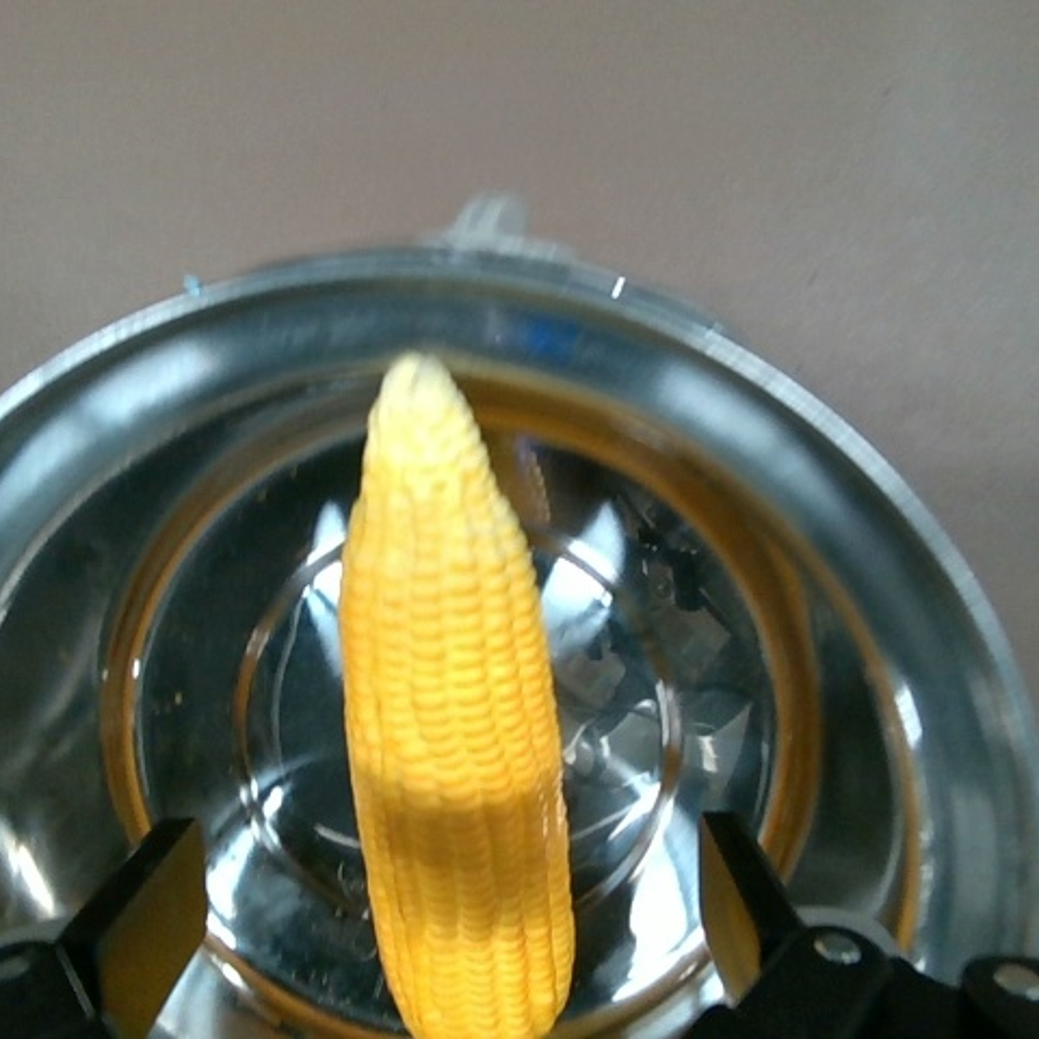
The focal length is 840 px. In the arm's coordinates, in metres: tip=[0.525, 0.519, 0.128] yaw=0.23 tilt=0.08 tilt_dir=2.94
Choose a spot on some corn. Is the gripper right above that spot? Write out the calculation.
Corn: pixel (455, 760)
Spot straight below the gripper: (463, 805)
Error right in the image ≈ -0.001 m
Error up in the image ≈ 0.009 m
Image right, in the arm's axes = (cos(yaw), sin(yaw)) = (cos(0.23), sin(0.23)) = (0.974, 0.228)
Image up, in the arm's axes = (-sin(yaw), cos(yaw)) = (-0.228, 0.974)
Move = error right × image right + error up × image up = -0.001 × (0.974, 0.228) + 0.009 × (-0.228, 0.974) = (-0.003, 0.009) m
New position = tip + move = (0.525, 0.519) + (-0.003, 0.009) = (0.522, 0.528) m
Length of the move = √((-0.003)² + 0.009²) = 0.009 m
Lined up (within 0.02 m)? 0.009 < 0.02, so yes
